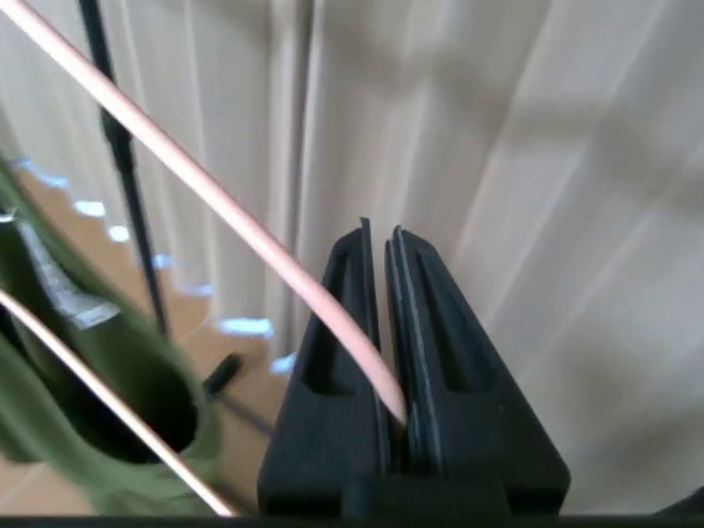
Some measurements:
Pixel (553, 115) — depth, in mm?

546

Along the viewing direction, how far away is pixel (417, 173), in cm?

65.4

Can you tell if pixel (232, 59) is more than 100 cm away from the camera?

No.

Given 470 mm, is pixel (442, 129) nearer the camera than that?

No.

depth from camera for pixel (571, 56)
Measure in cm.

49.7

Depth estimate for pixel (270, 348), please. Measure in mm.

1225

